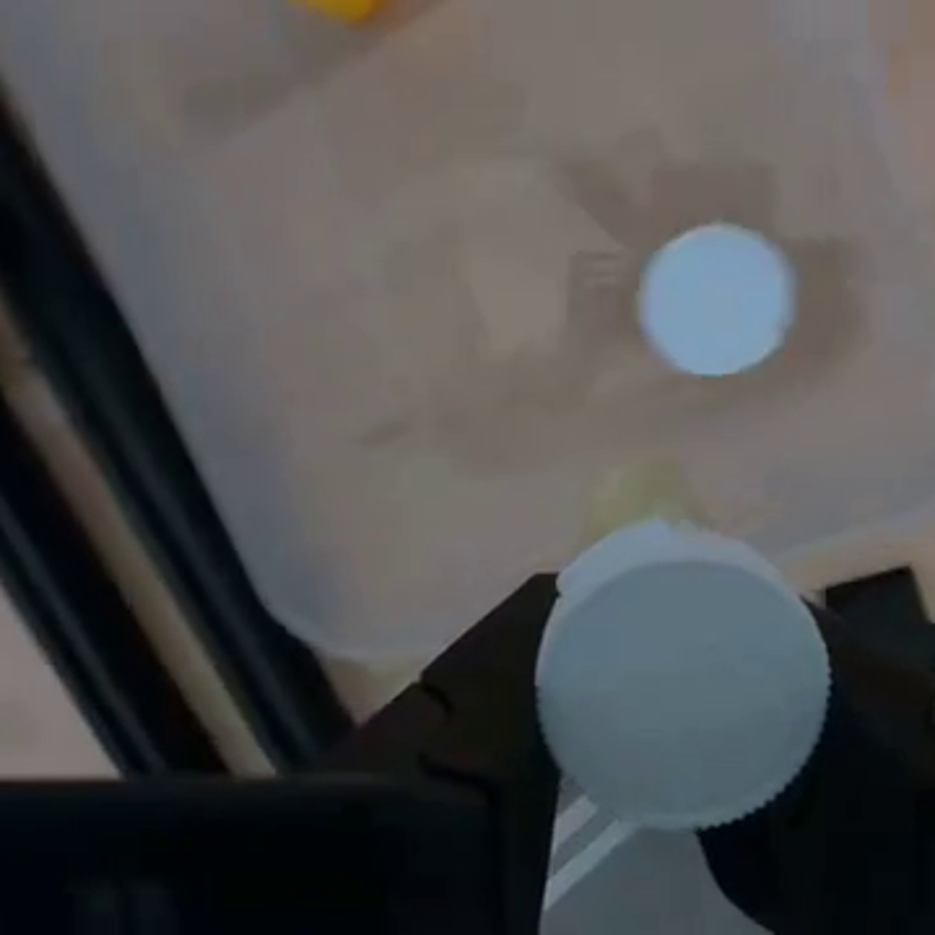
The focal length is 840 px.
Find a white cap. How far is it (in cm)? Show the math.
Location: (684, 663)
Edges: (545, 641), (822, 719)
Span in the image = sqrt((822 - 545)**2 + (719 - 641)**2) = 288 px
Actual span ~ 2.6 cm
Distance from the camera = focal length * actual span / span in the image = 840 * 2.6 / 288 = 7.6 cm
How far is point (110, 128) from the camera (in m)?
0.23
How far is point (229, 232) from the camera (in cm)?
22.9
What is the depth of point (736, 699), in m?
0.07
